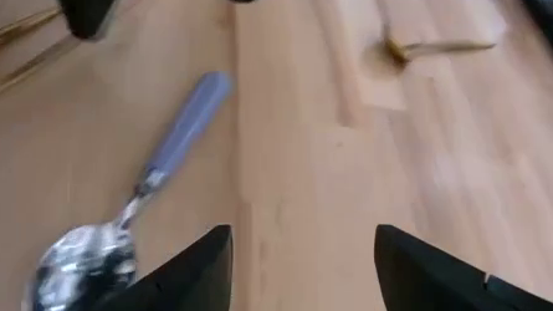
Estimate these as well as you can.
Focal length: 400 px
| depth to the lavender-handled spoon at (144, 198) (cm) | 19 |
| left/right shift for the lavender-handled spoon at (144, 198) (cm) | 7 to the left |
